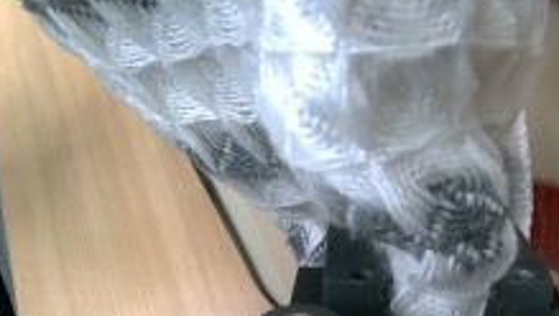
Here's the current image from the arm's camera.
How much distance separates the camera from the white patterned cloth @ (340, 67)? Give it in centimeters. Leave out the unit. 6.4
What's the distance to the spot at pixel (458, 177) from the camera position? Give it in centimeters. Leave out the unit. 6.7
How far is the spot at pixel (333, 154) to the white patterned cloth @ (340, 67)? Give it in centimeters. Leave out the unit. 1.1
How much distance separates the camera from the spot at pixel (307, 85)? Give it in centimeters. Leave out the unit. 6.7
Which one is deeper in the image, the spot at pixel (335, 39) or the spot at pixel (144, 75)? spot at pixel (144, 75)
